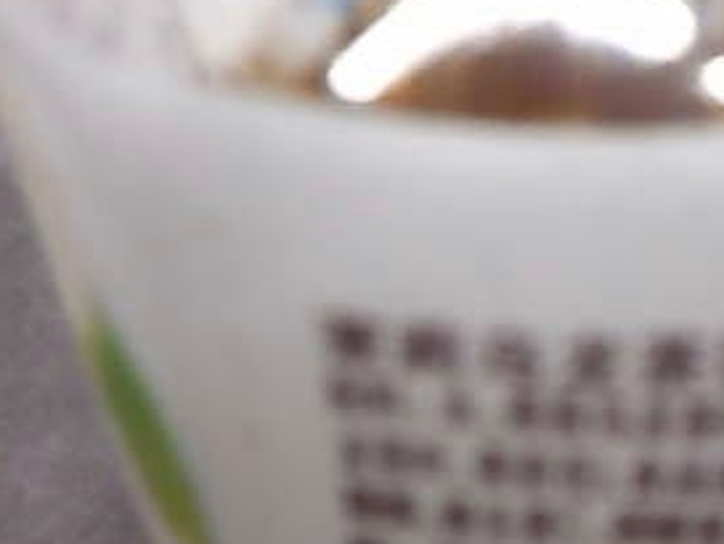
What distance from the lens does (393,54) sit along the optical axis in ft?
0.591

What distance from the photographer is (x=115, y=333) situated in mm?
61

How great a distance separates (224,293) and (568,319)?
16 millimetres

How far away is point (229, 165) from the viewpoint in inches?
2.14

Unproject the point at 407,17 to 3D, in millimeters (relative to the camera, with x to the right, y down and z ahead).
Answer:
(7, -40, 190)

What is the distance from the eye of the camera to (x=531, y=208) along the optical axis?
0.165ft

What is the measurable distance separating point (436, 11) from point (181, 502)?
143mm

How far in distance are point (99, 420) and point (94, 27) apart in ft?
0.417

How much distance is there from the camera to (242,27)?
7.70 inches

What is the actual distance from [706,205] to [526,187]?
1.3cm

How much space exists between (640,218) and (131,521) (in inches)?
9.09

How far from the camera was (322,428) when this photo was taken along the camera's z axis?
0.052 meters

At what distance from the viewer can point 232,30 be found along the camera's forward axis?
0.195m

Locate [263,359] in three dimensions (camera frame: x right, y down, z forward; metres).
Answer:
(-0.004, 0.004, 0.053)

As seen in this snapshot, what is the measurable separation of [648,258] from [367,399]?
0.046ft

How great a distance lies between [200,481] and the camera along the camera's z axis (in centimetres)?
5.6

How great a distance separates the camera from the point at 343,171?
5.1 cm

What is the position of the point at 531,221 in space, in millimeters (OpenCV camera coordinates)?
(7, -2, 50)
